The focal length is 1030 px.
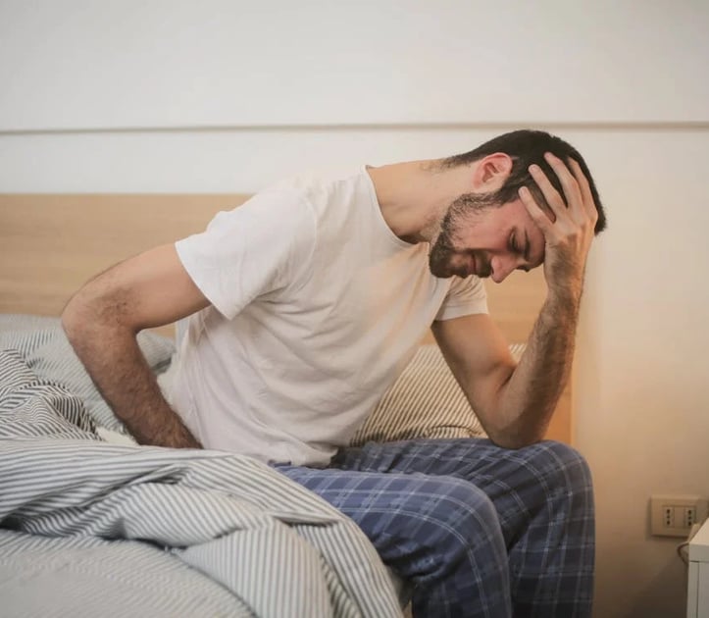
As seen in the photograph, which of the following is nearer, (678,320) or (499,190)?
(499,190)

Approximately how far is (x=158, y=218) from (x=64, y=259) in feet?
0.91

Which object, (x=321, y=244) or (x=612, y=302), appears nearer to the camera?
(x=321, y=244)

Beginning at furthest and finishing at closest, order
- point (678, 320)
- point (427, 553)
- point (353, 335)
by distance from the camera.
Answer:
point (678, 320), point (353, 335), point (427, 553)

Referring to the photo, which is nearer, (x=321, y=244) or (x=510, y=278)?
(x=321, y=244)

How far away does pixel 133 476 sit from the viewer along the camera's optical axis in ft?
3.89

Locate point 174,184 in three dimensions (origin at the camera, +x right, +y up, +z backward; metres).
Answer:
(-0.43, 0.30, -2.48)

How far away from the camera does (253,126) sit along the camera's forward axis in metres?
2.40

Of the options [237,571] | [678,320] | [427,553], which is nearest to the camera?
[237,571]

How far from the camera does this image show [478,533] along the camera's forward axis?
128 cm

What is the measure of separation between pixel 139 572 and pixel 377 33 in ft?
5.06

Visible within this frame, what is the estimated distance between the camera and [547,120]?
2246mm

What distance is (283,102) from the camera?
7.80 ft

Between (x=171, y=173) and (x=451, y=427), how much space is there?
100cm

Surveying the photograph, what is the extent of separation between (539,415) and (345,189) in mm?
462

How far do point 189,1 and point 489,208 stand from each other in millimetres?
1222

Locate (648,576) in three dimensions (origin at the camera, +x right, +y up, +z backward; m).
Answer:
(0.66, -0.60, -2.32)

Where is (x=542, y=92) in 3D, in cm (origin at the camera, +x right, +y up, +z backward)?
(41, 47, -225)

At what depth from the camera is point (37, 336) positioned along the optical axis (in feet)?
7.12

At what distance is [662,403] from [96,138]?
1.48 m

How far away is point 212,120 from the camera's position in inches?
95.5

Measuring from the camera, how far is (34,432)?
138cm

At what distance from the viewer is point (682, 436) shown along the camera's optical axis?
2283mm
